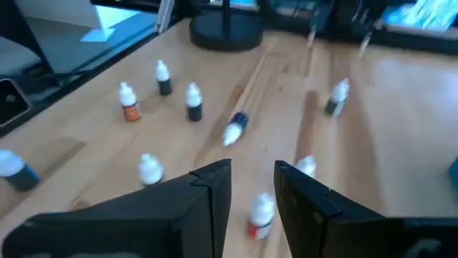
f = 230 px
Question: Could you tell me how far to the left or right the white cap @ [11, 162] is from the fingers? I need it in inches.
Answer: 7.7 in left

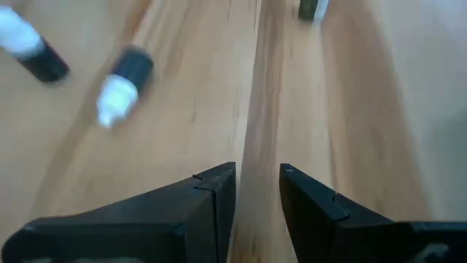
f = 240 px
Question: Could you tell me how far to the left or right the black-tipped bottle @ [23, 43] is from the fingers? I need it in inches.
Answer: 5.0 in left

